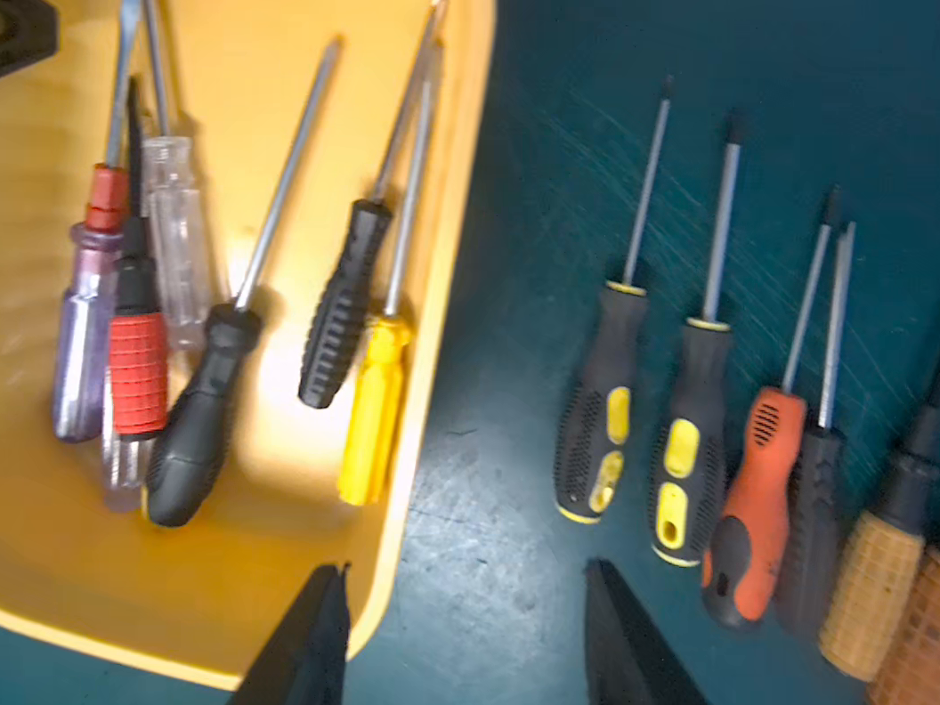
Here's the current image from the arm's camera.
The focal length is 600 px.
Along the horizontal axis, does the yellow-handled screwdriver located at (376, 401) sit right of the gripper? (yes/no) no
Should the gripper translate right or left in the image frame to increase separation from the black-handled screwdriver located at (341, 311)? right
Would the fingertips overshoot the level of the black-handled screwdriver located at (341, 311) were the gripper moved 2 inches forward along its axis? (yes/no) no
